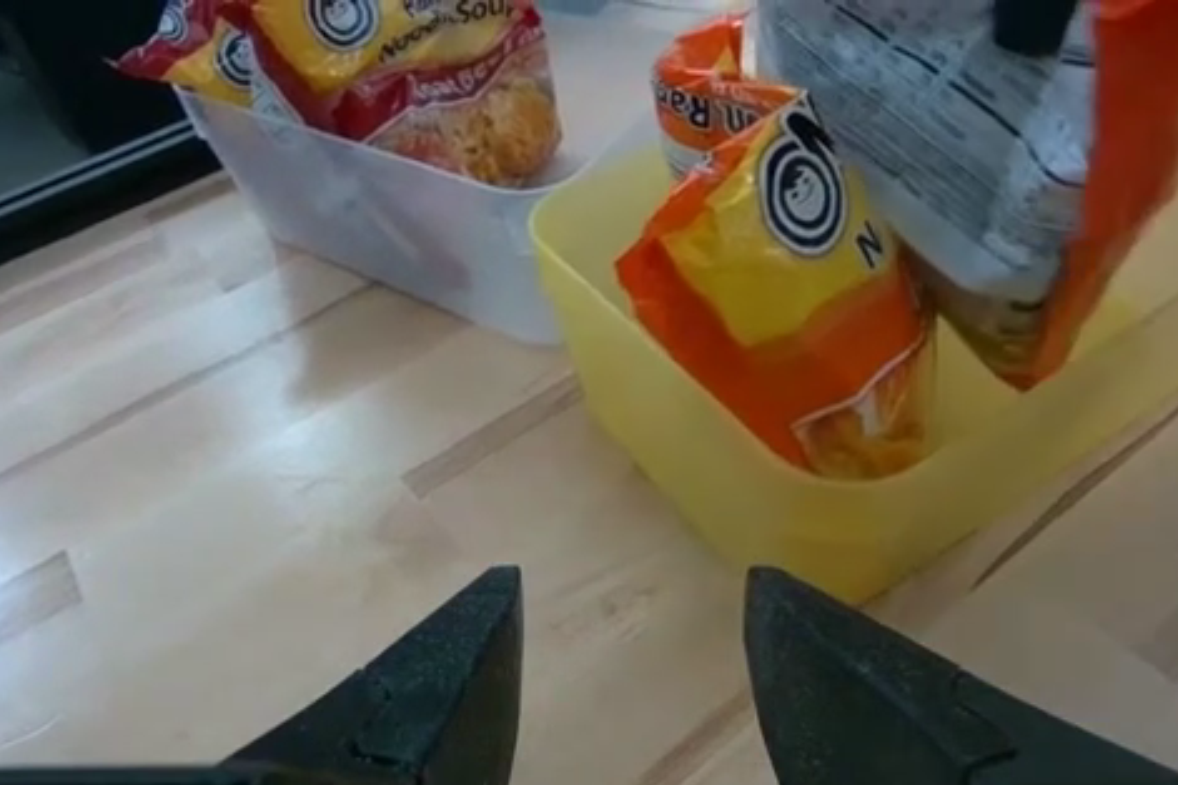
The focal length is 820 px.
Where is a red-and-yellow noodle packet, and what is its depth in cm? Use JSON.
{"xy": [763, 274], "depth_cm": 16.3}
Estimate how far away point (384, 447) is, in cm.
26.0
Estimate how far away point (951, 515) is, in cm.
19.8
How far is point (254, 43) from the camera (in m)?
0.259
